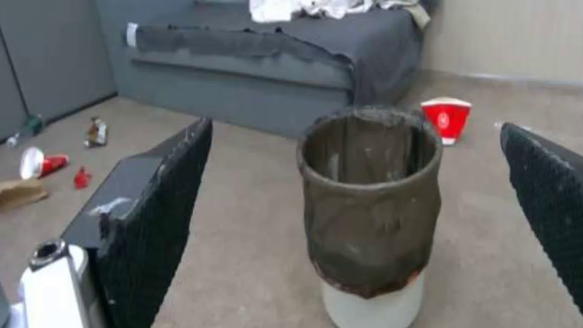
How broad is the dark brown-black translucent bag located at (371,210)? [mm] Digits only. 220
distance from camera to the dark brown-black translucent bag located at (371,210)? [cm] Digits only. 50.6
